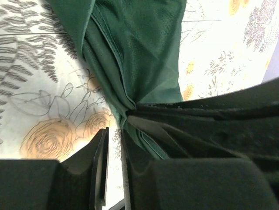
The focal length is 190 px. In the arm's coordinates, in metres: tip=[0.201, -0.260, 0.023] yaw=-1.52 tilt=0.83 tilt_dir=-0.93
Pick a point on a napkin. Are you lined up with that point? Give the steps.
Napkin: pixel (139, 52)
Spot straight below the gripper: (102, 124)
Offset right in the picture ~ 0.020 m
Offset up in the picture ~ 0.058 m
Picture right, in the arm's axes = (cos(yaw), sin(yaw)) = (cos(-1.52), sin(-1.52)) = (0.051, -0.999)
Picture up, in the arm's axes = (-sin(yaw), cos(yaw)) = (0.999, 0.051)
Move = offset right * picture right + offset up * picture up = 0.020 * (0.051, -0.999) + 0.058 * (0.999, 0.051) = (0.059, -0.017) m
Target = tip + move = (0.201, -0.260) + (0.059, -0.017) = (0.260, -0.277) m
Distance to move = sqrt(0.059**2 + (-0.017)**2) = 0.061 m
Lined up (within 0.02 m)? 0.061 >= 0.02, so no
